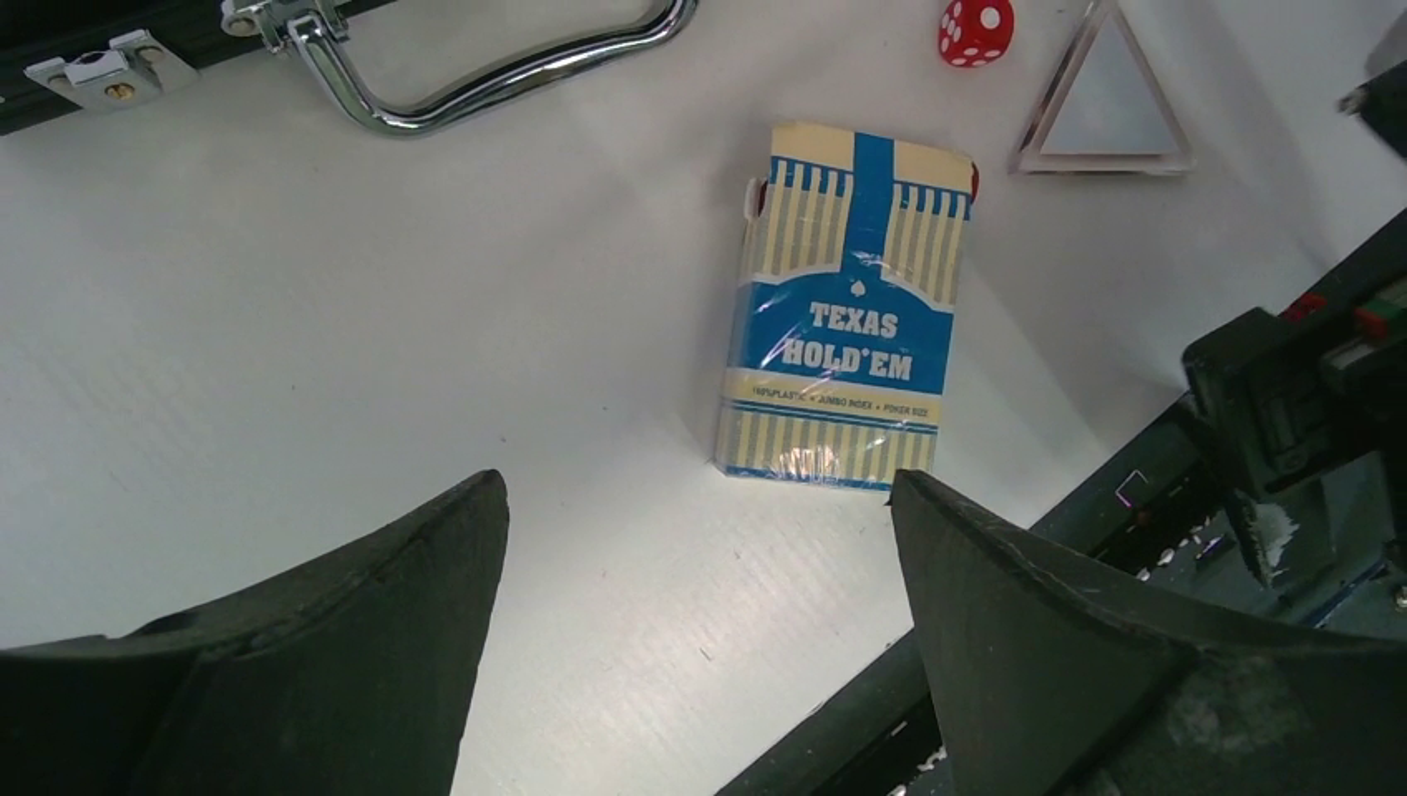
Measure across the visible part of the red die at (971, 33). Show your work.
Real size ≈ 2.3 cm
Endpoints: (938, 33), (1012, 33)
Size in pixels = 1012 - 938 = 74 px
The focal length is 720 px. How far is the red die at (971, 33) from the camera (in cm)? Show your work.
Distance from the camera = focal length * real size / size in pixels = 720 * 2.3 / 74 = 22.4 cm
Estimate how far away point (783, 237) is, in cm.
20.9
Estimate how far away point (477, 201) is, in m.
0.215
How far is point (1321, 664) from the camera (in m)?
0.046
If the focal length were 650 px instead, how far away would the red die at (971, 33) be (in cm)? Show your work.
Distance from the camera = focal length * real size / size in pixels = 650 * 2.3 / 74 = 20.2 cm
